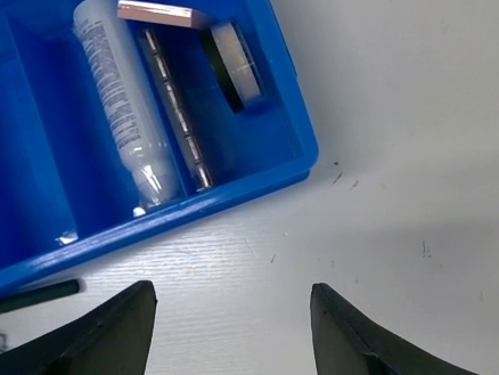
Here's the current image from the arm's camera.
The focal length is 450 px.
the dark pencil or the round compact farther away: the dark pencil
width of the round compact: 26 millimeters
depth to the pink square: 288 millimeters
approx. length of the round compact: 57 millimeters
the long brown palette camera depth: 309 millimeters
